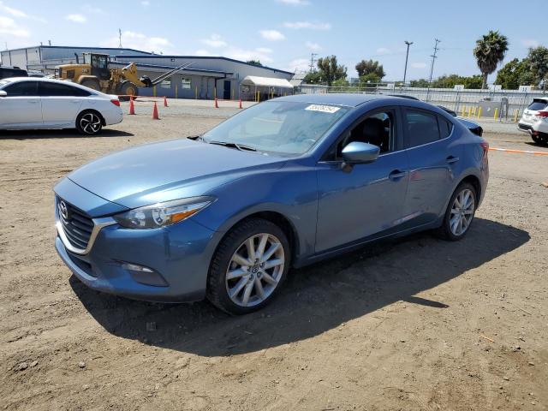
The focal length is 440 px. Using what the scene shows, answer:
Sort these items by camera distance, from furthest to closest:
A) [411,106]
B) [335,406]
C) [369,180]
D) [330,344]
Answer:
[411,106] > [369,180] > [330,344] > [335,406]

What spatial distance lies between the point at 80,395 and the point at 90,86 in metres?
33.2

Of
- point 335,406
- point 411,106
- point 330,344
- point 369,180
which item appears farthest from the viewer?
point 411,106

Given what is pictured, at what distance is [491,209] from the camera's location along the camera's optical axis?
6.85 m

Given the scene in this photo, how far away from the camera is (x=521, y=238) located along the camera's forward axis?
5559 millimetres

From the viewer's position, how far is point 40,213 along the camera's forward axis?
5.36m

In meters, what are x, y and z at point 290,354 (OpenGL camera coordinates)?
(0.11, -0.98, -2.91)

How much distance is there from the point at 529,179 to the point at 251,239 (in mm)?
8463

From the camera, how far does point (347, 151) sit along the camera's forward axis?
3.61 m

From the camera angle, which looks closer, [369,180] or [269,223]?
[269,223]

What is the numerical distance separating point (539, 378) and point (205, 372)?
2.13 metres

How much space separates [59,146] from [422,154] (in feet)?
27.7

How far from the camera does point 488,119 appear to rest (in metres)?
32.5

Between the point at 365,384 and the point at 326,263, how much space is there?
178cm

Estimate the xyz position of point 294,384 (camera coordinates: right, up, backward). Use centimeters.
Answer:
(12, -107, -262)

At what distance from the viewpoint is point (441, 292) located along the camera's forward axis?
3918 millimetres

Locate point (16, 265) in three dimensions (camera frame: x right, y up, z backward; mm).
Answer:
(-2289, -537, -3914)

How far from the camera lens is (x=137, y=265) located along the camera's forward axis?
2.87 metres

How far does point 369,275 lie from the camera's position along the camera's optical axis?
416cm

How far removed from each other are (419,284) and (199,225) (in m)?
2.25

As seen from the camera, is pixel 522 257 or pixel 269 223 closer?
pixel 269 223

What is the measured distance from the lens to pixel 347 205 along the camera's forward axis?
3754 mm

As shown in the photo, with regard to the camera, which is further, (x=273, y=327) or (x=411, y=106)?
(x=411, y=106)
